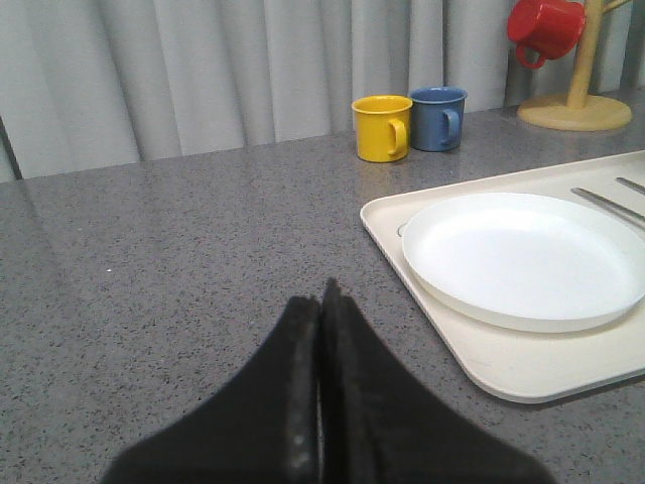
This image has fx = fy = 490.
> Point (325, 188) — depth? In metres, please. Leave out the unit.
0.576
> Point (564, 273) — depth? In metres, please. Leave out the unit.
0.391
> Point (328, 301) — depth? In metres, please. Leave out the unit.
0.117
